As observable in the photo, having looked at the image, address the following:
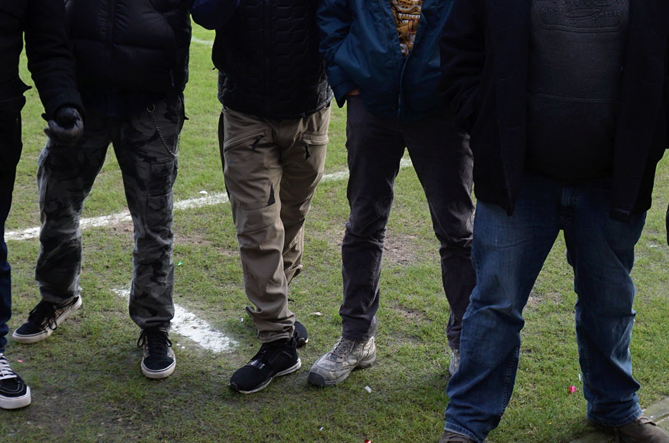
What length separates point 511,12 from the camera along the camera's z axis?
3.31m

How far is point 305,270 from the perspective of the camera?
5.41m

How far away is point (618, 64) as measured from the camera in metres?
3.29

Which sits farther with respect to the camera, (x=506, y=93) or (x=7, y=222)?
(x=7, y=222)

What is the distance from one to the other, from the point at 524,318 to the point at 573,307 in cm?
56

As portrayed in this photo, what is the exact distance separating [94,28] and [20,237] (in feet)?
6.65

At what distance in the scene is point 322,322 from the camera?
4.79m

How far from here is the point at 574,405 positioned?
4.00 metres

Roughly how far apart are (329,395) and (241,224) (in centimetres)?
76

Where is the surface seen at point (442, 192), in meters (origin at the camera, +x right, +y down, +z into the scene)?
(0.43, -0.11, 4.02)

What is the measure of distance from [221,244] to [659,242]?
2460 mm

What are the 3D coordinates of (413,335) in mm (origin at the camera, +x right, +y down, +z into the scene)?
(353, 498, 4643)

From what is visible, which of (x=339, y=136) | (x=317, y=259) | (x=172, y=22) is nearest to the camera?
(x=172, y=22)

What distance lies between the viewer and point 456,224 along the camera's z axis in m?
4.03

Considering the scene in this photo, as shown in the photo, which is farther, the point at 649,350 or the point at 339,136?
the point at 339,136

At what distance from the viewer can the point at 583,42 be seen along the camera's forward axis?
130 inches

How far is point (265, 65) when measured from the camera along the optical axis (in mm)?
4058

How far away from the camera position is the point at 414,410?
3.98 meters

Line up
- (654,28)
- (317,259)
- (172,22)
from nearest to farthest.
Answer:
(654,28) < (172,22) < (317,259)

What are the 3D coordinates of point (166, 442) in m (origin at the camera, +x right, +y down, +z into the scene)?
(-0.58, 0.77, 3.73)

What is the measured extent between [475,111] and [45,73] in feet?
5.34

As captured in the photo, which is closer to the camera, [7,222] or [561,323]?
[561,323]

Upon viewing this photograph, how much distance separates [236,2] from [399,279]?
1.89m
